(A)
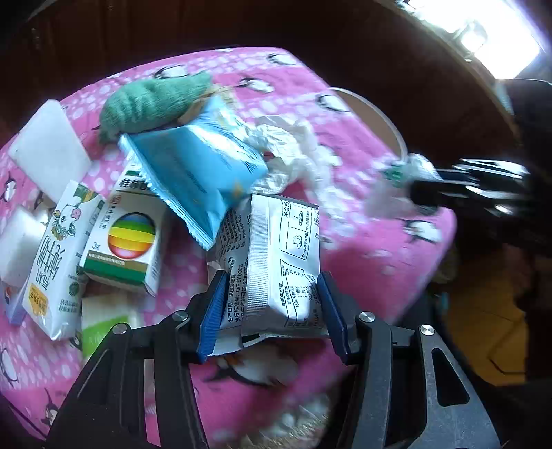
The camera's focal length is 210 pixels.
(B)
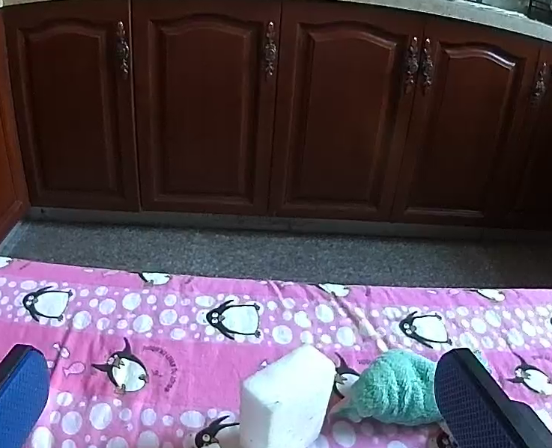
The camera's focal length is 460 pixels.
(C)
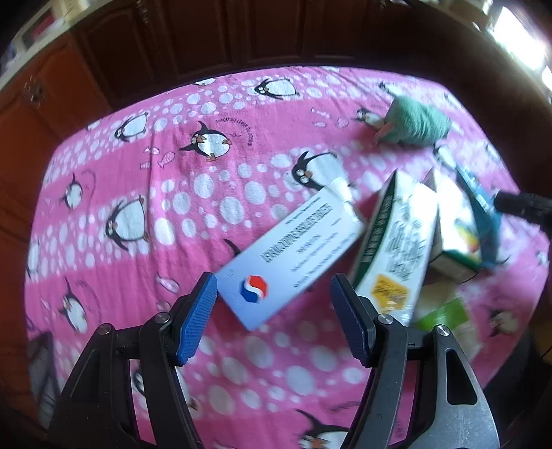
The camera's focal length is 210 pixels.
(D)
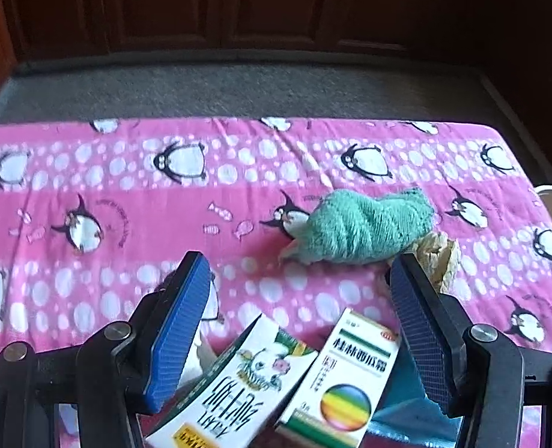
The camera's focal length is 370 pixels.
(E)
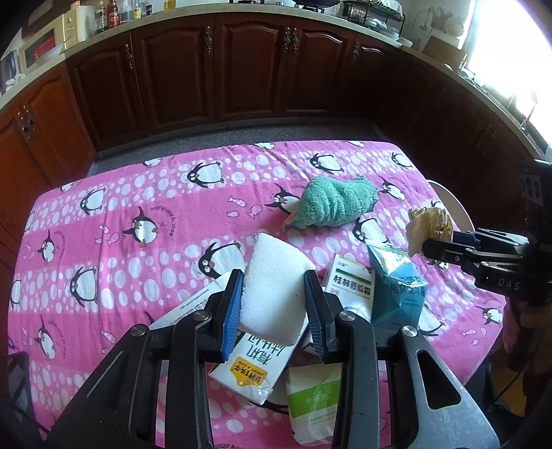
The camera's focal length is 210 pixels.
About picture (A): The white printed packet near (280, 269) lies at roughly 11.3 centimetres from the camera.
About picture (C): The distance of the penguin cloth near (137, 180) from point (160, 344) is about 17.9 centimetres.
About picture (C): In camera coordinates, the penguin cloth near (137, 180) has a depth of 18.1 centimetres.
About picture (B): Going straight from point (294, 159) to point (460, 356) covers 128.5 centimetres.
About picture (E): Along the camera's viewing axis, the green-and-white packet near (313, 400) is 13.0 centimetres out.
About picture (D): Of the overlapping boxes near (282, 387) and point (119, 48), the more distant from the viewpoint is point (119, 48).
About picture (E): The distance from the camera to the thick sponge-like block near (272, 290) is 10.9 centimetres.
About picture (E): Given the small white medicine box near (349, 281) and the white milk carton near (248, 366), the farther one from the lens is the small white medicine box.
